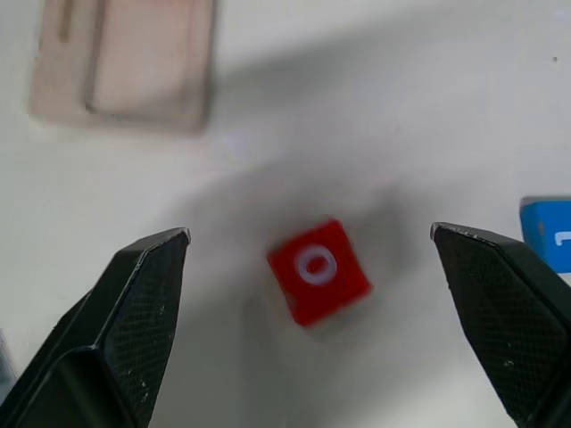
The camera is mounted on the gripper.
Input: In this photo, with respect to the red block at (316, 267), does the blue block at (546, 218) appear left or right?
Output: right
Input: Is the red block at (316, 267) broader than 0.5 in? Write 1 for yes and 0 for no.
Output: 1
